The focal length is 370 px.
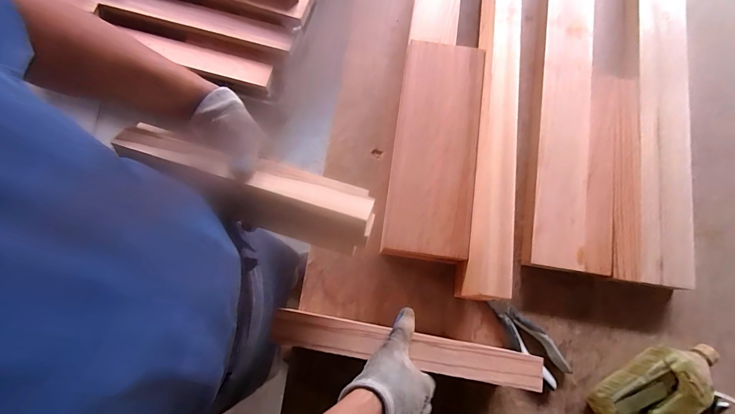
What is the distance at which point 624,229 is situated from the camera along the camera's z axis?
644 millimetres

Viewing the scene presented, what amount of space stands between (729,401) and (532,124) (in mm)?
561

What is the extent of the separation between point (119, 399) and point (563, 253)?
2.086 feet

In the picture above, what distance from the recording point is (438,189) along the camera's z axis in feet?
1.982

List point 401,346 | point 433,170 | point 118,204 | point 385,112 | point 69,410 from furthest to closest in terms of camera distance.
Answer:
1. point 385,112
2. point 433,170
3. point 401,346
4. point 118,204
5. point 69,410

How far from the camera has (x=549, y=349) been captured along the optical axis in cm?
62.0

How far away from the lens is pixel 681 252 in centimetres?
62.7

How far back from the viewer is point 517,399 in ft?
2.048

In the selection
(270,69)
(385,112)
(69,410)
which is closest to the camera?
(69,410)

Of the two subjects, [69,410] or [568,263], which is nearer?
[69,410]

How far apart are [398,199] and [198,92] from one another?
1.083 ft

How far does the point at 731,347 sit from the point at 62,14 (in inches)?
42.58

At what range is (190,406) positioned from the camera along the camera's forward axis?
333 mm

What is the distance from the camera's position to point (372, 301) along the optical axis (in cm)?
65.1

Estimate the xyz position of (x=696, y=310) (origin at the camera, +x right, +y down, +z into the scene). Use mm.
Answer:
(597, 188, 665)

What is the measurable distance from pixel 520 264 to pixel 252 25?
1.285 m

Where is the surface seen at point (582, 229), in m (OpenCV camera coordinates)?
(0.374, 0.039, 0.638)

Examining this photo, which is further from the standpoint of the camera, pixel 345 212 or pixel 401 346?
pixel 401 346

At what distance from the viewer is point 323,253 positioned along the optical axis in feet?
2.166

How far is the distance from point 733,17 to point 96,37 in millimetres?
1117

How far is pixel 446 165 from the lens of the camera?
23.92 inches

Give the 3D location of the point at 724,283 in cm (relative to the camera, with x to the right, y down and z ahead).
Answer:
(64.9, 14.0, 66.7)

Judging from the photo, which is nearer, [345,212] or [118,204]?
[118,204]
